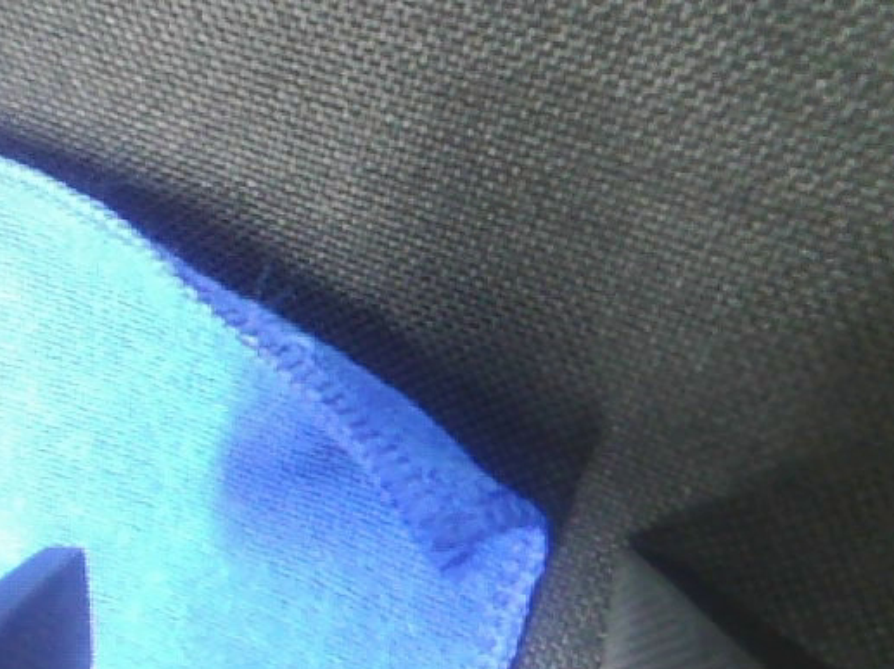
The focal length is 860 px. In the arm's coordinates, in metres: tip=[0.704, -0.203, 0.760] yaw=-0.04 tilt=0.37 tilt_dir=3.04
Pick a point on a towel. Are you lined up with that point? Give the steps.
Towel: at (61, 398)
Where the gripper would land: (371, 582)
Gap right in the image ≈ -0.054 m
Gap up in the image ≈ 0.021 m
Image right, in the arm's axes = (cos(yaw), sin(yaw)) = (cos(-0.04), sin(-0.04)) = (0.999, -0.040)
Image up, in the arm's axes = (-sin(yaw), cos(yaw)) = (0.040, 0.999)
Move = gap right · image right + gap up · image up = -0.054 · (0.999, -0.040) + 0.021 · (0.040, 0.999) = (-0.053, 0.023) m
Goal = tip + move = (0.704, -0.203) + (-0.053, 0.023) = (0.651, -0.180) m
Distance to move = √((-0.053)² + 0.023²) = 0.058 m
Lined up (within 0.02 m)? 0.058 ≥ 0.02, so no
